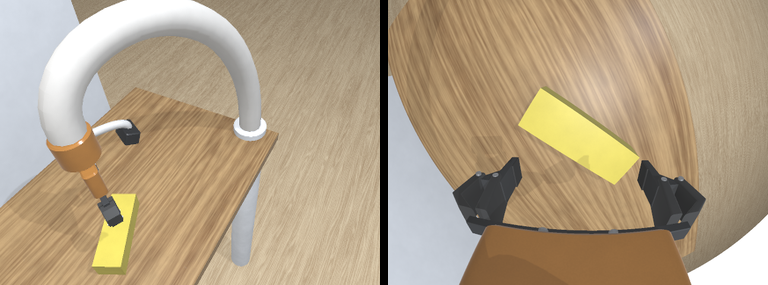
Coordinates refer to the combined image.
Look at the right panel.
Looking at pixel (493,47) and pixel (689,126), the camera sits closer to pixel (493,47).
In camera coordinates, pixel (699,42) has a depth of 35.9 inches.
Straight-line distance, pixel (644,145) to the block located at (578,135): 4.9 inches.
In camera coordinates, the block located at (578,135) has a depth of 8.6 inches.
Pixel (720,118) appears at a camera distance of 45.2 inches.
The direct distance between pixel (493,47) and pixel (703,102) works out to 58.0 inches.
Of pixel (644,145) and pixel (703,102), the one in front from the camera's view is pixel (644,145).
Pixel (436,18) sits 6.6 inches from the camera.
